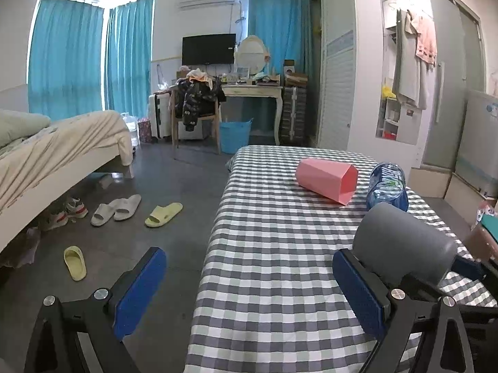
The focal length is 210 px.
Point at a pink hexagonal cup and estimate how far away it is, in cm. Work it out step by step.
Position in the image: (327, 179)
Opposite edges: (319, 194), (334, 161)
Span in the image = sqrt((334 - 319)^2 + (194 - 161)^2) = 36 px
True span: about 5.8 cm
Depth = focal length * true span / span in the image = 210 * 5.8 / 36 = 33.8 cm
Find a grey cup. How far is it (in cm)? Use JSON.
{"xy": [404, 240], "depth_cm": 14.7}
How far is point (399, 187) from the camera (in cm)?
24.0
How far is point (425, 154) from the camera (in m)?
1.267
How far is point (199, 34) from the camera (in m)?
2.258
